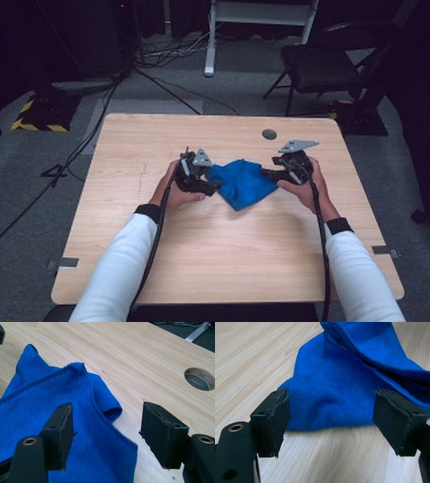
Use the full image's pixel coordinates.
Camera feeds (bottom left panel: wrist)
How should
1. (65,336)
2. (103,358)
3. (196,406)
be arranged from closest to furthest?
1. (196,406)
2. (103,358)
3. (65,336)

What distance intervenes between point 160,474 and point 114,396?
0.357ft

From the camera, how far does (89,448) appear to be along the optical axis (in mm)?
156

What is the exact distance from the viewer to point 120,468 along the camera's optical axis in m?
0.147

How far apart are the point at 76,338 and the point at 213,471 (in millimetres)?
277

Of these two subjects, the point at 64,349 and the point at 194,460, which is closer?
the point at 194,460

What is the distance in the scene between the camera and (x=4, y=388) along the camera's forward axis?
0.191 meters

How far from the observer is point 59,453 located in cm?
6.9

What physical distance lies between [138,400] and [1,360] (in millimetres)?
222

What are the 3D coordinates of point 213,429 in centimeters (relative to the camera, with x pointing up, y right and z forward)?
(-3.5, 13.4, 19.7)

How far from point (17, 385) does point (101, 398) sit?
0.111 meters

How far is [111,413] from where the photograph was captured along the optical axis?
185 millimetres

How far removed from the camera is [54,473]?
0.133m

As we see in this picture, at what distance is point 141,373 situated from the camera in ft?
0.778

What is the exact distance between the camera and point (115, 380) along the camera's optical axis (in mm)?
223

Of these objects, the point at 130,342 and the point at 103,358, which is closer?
the point at 103,358

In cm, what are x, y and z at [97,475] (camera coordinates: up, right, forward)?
(-7.3, -1.0, 14.4)
